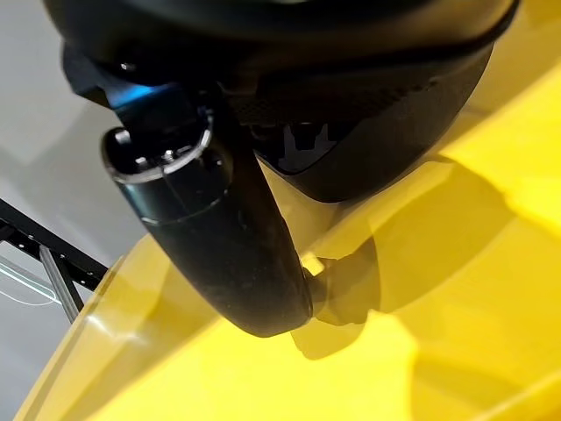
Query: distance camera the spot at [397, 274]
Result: 3.9 in.
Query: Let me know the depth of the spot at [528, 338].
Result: 2.9 in.
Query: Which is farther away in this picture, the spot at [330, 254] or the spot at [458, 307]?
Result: The spot at [330, 254].
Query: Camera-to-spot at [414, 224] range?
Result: 4.2 in.
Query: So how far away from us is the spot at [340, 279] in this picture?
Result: 4.1 in.
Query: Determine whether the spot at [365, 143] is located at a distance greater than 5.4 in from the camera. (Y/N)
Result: N.
